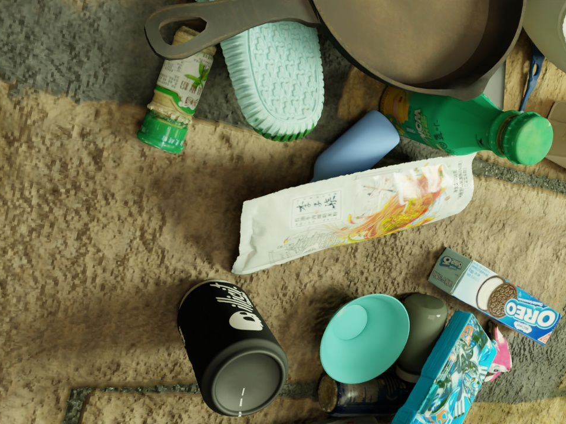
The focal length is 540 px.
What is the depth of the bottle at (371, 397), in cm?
71.5
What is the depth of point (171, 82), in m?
0.47
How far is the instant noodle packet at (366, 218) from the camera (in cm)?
58.6
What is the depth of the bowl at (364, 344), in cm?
67.1
